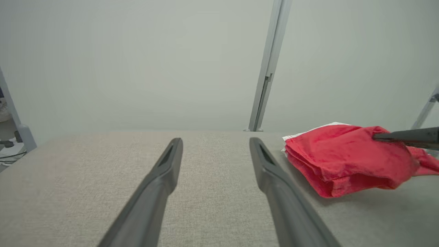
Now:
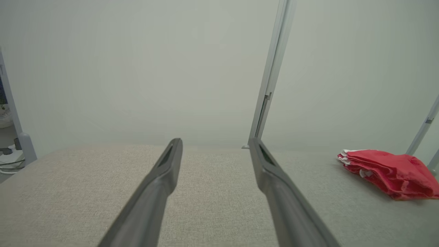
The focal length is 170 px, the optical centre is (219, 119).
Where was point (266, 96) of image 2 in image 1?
[266, 77]
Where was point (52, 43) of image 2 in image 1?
[43, 28]
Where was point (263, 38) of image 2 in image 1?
[263, 15]
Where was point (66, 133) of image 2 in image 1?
[65, 122]
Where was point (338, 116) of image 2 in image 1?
[340, 97]
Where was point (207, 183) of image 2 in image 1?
[208, 164]
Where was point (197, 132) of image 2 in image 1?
[197, 117]
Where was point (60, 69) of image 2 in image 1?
[52, 55]
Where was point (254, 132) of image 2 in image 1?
[255, 115]
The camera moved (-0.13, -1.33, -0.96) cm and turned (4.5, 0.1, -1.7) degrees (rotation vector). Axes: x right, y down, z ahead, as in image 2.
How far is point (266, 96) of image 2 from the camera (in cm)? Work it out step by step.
In image 1: (266, 77)
Lens distortion: small
Corrected for the turn = (266, 77) rotated by (-4.5, -0.1, 1.7) degrees = (266, 92)
Disparity in y = 92 − 96 = -4 px, too small to triangulate
Estimated depth ≈ 75.6 cm
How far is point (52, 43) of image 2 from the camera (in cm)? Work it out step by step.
In image 1: (43, 28)
Lens distortion: too large to triangulate
Estimated depth ≈ 54.5 cm
